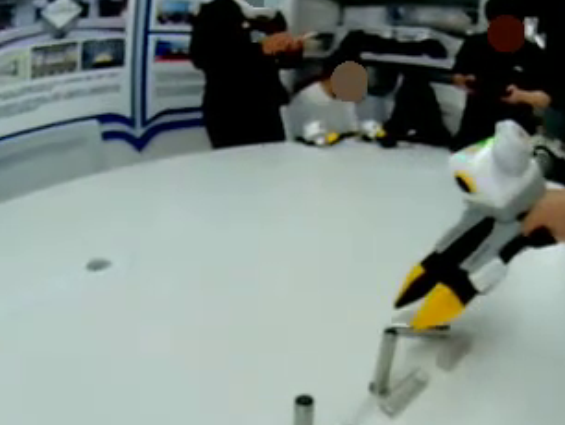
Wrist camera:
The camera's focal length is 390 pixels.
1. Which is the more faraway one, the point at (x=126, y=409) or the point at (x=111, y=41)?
The point at (x=111, y=41) lies farther out.
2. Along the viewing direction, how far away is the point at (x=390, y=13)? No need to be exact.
It's roughly 3192 mm from the lens.
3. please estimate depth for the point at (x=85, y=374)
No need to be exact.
About 284 mm.
